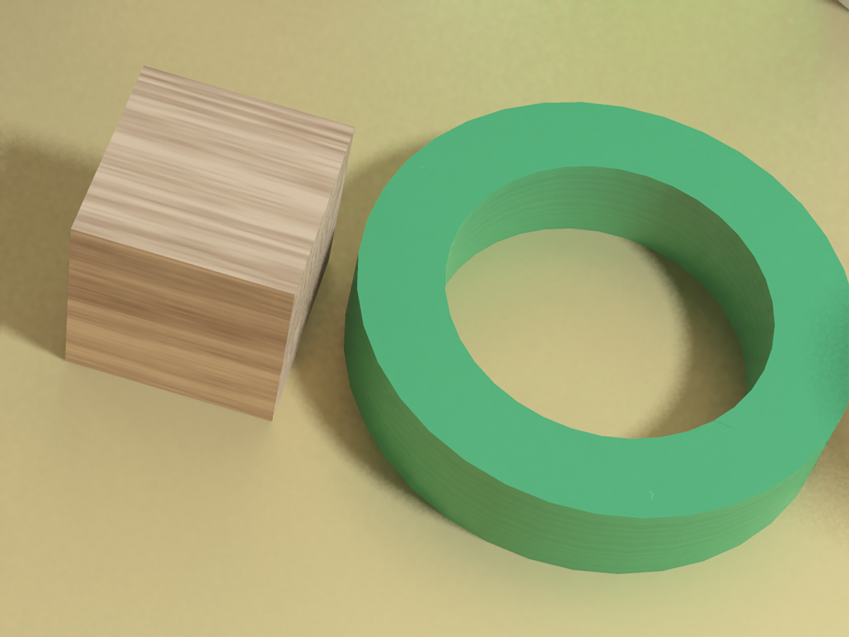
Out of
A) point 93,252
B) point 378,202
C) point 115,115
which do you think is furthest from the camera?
point 115,115

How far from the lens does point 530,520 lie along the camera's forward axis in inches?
19.03

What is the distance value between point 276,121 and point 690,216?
0.349 feet

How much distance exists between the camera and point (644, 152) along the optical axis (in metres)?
0.54

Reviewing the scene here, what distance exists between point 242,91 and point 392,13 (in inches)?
1.93

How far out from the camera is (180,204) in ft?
1.56

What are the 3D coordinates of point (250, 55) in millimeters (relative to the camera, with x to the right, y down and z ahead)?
(-44, -66, 568)

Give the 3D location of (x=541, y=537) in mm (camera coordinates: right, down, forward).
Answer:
(25, 47, 487)

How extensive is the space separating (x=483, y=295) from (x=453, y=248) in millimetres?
20

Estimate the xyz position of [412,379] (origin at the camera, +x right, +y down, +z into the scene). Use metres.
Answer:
(-0.003, 0.013, 0.489)

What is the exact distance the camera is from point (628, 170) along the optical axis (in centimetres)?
53.3

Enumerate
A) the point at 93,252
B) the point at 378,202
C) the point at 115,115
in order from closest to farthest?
the point at 93,252 < the point at 378,202 < the point at 115,115

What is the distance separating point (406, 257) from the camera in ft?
1.67

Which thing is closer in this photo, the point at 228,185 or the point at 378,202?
the point at 228,185

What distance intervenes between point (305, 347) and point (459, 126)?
65 mm

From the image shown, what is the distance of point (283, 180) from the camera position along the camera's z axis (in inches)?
19.05

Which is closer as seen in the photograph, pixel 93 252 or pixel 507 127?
pixel 93 252

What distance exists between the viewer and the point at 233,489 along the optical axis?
1.620 ft

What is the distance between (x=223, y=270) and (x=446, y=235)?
0.07 meters

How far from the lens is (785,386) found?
19.80 inches

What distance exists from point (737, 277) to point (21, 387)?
168 mm

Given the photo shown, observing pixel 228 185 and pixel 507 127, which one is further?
pixel 507 127

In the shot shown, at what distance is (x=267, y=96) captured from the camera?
0.56 meters
